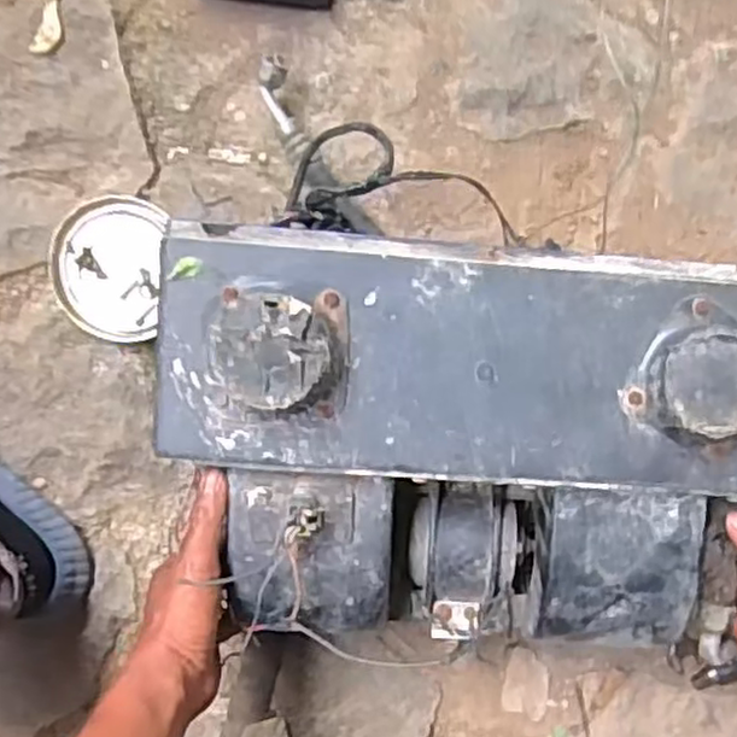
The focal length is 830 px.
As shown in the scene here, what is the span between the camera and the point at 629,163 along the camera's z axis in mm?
678

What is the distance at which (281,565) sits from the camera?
0.524 metres

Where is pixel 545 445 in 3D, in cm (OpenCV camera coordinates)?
(11.1, 4.8, 50.4)

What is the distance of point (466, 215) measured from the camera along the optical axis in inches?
26.86

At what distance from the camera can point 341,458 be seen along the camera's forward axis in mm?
511

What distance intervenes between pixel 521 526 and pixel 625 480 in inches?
4.05

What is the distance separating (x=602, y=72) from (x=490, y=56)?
3.50 inches

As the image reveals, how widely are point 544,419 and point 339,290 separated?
147 millimetres

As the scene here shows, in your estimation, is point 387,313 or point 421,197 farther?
point 421,197

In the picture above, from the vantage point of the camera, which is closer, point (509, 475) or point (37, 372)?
point (509, 475)

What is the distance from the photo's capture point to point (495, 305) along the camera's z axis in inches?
20.06

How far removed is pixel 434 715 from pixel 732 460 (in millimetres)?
339

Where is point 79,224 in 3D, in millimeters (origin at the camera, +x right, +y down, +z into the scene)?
(-210, -102, 662)

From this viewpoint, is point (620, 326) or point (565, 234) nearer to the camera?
point (620, 326)

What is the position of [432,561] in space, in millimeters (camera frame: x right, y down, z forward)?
(45, 134, 564)

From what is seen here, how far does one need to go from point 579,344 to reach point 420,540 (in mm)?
178

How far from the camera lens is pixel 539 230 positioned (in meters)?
0.684

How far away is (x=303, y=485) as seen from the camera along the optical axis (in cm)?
52.1

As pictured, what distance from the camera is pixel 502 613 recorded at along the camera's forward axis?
586 mm

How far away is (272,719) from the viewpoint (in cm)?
66.7
